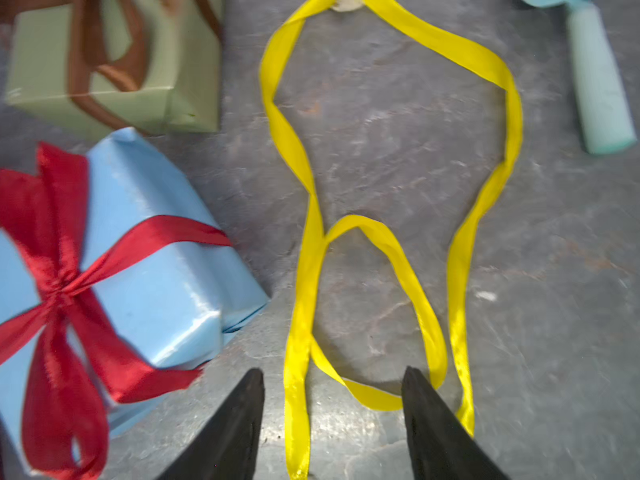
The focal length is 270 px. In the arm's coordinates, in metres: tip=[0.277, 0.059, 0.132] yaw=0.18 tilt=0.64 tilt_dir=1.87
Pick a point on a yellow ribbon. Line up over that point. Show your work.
Yellow ribbon: at (455, 47)
Going straight down, the gripper lands at: (346, 329)
Offset right in the picture ≈ 0.097 m
Offset up in the picture ≈ 0.226 m
Picture right, in the arm's axes = (cos(yaw), sin(yaw)) = (cos(0.18), sin(0.18)) = (0.984, 0.179)
Picture up, in the arm's axes = (-sin(yaw), cos(yaw)) = (-0.179, 0.984)
Move = offset right × picture right + offset up × picture up = 0.097 × (0.984, 0.179) + 0.226 × (-0.179, 0.984) = (0.055, 0.240) m
Target = tip + move = (0.277, 0.059) + (0.055, 0.240) = (0.332, 0.299) m
Distance to move = √(0.055² + 0.240²) = 0.246 m
Lined up before moving (within 0.02 m)? 0.246 ≥ 0.02, so no
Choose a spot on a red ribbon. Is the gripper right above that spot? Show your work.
Red ribbon: at (39, 205)
Going straight down, the gripper lands at: (346, 329)
Offset right in the picture ≈ -0.164 m
Offset up in the picture ≈ 0.071 m
Picture right, in the arm's axes = (cos(yaw), sin(yaw)) = (cos(0.18), sin(0.18)) = (0.984, 0.179)
Picture up, in the arm's axes = (-sin(yaw), cos(yaw)) = (-0.179, 0.984)
Move = offset right × picture right + offset up × picture up = -0.164 × (0.984, 0.179) + 0.071 × (-0.179, 0.984) = (-0.174, 0.041) m
Target = tip + move = (0.277, 0.059) + (-0.174, 0.041) = (0.103, 0.100) m
Distance to move = √((-0.174)² + 0.041²) = 0.179 m
Lined up (within 0.02 m)? 0.179 ≥ 0.02, so no
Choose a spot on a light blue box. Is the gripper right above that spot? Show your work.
Light blue box: at (178, 304)
Going straight down, the gripper lands at: (346, 329)
Offset right in the picture ≈ -0.087 m
Offset up in the picture ≈ 0.023 m
Picture right, in the arm's axes = (cos(yaw), sin(yaw)) = (cos(0.18), sin(0.18)) = (0.984, 0.179)
Picture up, in the arm's axes = (-sin(yaw), cos(yaw)) = (-0.179, 0.984)
Move = offset right × picture right + offset up × picture up = -0.087 × (0.984, 0.179) + 0.023 × (-0.179, 0.984) = (-0.090, 0.007) m
Target = tip + move = (0.277, 0.059) + (-0.090, 0.007) = (0.187, 0.066) m
Distance to move = √((-0.090)² + 0.007²) = 0.090 m
Lined up (within 0.02 m)? 0.090 ≥ 0.02, so no
